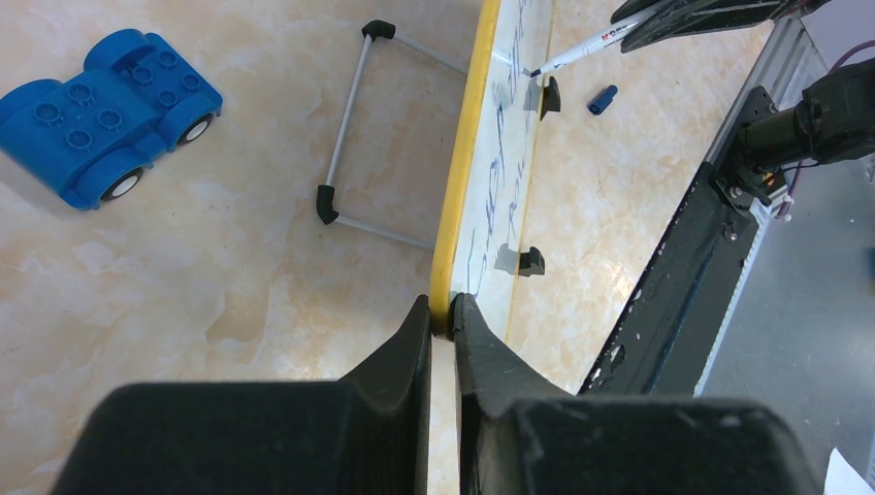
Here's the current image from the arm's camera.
> how far forward must the claw go to be level with the marker
Measure in meters.
0.18
> How far off is the blue toy car from the hand's fingertips in meters?
0.19
> do i go right to grab the marker? Write 1 for yes and 0 for no.
1
